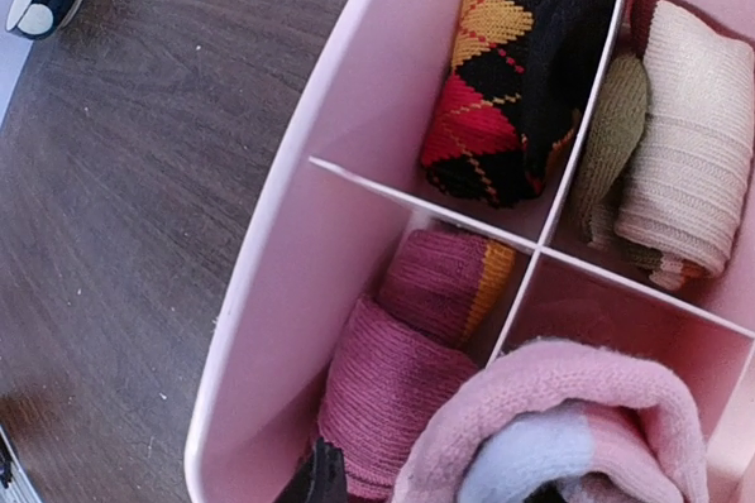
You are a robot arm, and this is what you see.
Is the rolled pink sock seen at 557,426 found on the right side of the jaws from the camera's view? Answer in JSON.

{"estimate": true}

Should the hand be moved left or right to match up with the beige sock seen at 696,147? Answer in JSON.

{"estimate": "right"}

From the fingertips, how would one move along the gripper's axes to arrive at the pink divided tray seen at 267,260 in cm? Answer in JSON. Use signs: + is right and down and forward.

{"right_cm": -3.7, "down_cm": -4.0, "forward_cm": 2.6}

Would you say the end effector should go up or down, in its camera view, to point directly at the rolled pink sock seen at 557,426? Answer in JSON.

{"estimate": "up"}

